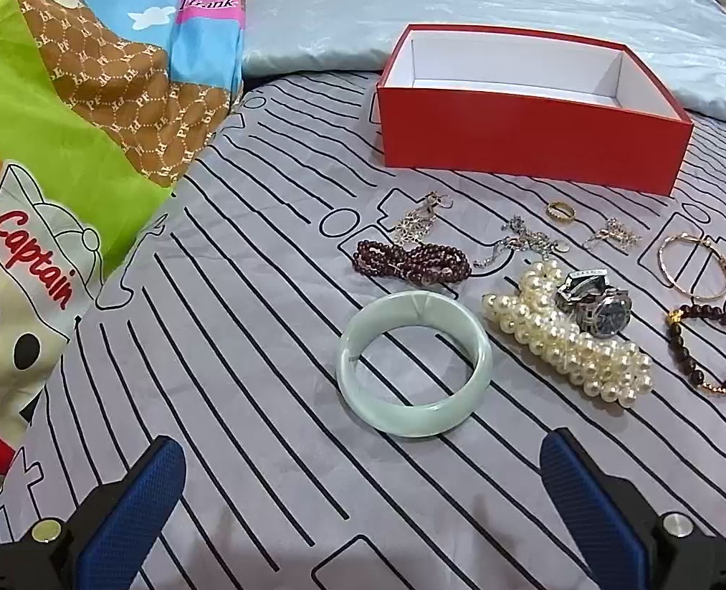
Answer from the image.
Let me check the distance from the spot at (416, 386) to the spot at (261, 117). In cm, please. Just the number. 32.6
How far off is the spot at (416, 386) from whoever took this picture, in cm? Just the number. 20.6
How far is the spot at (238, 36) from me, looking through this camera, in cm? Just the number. 47.9
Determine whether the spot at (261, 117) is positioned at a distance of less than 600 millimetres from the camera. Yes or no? yes
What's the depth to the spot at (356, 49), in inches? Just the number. 16.9
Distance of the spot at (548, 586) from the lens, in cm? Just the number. 13.6
